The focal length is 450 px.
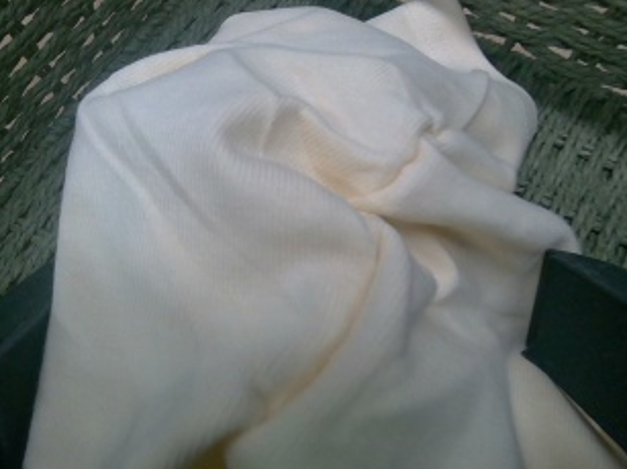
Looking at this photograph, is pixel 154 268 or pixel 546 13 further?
pixel 546 13

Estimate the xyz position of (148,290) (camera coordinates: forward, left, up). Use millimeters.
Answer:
(59, 23, -8)

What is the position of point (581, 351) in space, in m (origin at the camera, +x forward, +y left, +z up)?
(0.079, -0.045, -0.020)

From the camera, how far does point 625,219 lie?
0.159m

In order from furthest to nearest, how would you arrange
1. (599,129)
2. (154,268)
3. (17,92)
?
(599,129) → (17,92) → (154,268)

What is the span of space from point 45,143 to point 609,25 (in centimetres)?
21.2

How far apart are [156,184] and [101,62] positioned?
0.152 meters

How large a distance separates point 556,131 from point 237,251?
155mm

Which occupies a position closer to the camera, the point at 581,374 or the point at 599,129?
the point at 581,374

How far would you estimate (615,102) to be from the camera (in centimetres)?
17.5

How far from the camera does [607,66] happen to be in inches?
6.65

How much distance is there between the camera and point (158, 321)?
0.059 m

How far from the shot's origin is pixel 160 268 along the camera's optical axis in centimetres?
5.9

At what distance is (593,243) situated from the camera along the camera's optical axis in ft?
0.513

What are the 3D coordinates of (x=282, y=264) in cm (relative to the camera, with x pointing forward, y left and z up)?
(6.2, 0.4, -0.4)

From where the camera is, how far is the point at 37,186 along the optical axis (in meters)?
0.168

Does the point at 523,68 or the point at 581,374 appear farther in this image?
the point at 523,68

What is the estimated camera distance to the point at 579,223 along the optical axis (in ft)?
0.520

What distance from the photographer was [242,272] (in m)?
0.061

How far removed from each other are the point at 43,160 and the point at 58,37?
48 mm

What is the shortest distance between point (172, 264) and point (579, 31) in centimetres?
17.1

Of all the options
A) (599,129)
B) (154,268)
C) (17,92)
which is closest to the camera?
(154,268)
